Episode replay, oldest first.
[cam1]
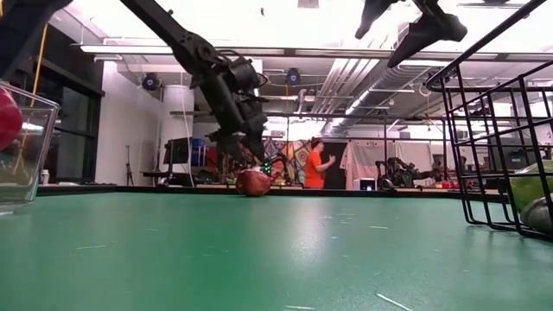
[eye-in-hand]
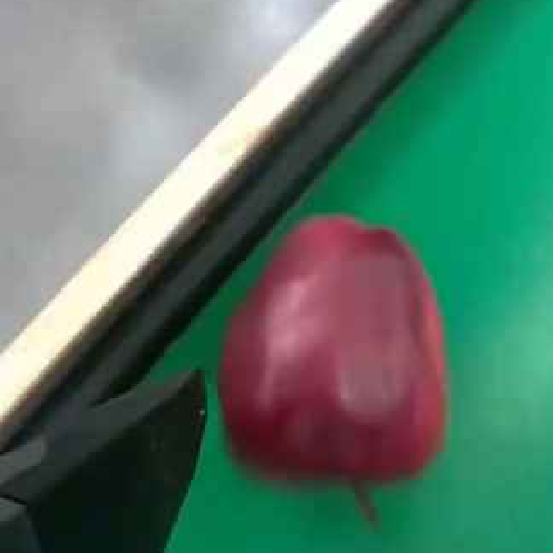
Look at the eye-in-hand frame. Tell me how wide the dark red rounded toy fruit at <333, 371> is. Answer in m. The dark red rounded toy fruit at <333, 371>: about 0.059 m.
